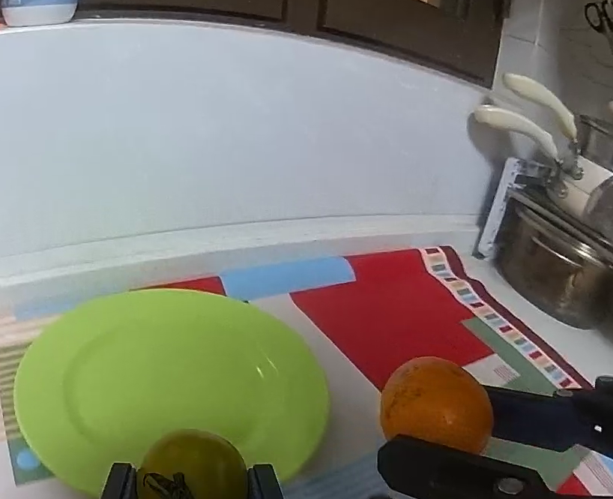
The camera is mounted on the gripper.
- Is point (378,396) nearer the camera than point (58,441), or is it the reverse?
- point (58,441)
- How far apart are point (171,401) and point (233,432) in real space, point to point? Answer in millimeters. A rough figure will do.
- 49 mm
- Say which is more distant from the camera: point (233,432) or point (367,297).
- point (367,297)
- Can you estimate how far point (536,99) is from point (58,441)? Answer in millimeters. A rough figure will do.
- 611 mm
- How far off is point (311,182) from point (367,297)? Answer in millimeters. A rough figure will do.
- 130 mm
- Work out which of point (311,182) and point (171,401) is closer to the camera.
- point (171,401)
